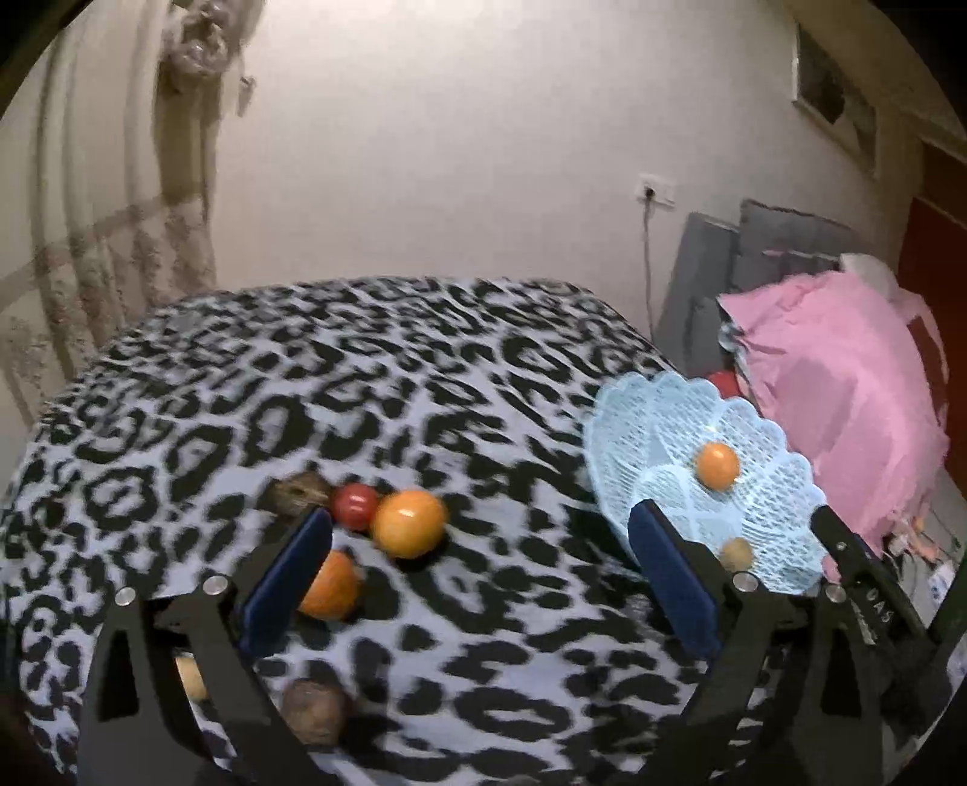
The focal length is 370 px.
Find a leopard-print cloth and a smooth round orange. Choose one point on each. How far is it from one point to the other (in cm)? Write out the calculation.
Leopard-print cloth: pixel (521, 650), depth ≈ 16.6 cm
Smooth round orange: pixel (408, 525), depth ≈ 19.4 cm
Difference in the image plane ≈ 9.0 cm
Depth difference = 19.4 - 16.6 = 2.8 cm
Straight-line distance = √(difference in the image plane² + depth difference²) = √(9.0² + 2.8²) = 9.4 cm
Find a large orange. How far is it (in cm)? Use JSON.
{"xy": [330, 598], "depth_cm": 15.5}
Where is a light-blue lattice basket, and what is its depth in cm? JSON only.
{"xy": [646, 429], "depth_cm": 28.9}
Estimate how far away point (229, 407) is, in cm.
27.1
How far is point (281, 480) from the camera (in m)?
0.233
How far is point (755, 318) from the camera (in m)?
0.993
